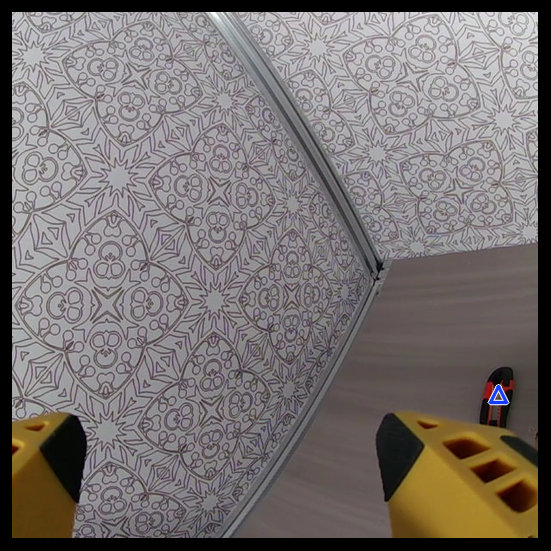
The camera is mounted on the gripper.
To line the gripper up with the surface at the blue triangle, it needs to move 32.5 centimeters to the right.
